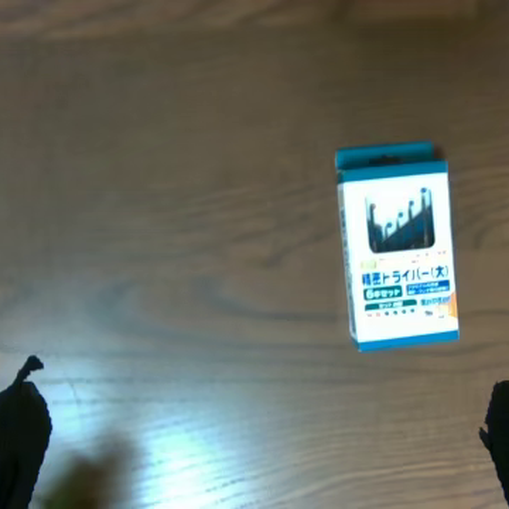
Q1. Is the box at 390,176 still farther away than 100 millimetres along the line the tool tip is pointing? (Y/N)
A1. Y

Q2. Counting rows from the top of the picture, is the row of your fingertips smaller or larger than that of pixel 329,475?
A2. smaller

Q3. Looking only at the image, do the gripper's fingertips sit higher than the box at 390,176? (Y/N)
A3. N

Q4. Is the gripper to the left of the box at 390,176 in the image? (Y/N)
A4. Y

